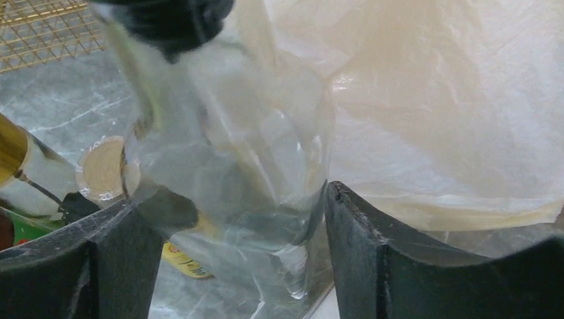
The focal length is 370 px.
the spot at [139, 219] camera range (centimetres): 11.1
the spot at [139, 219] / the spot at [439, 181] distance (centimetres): 13.8
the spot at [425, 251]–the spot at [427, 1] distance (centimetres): 6.8
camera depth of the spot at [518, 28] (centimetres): 10.8
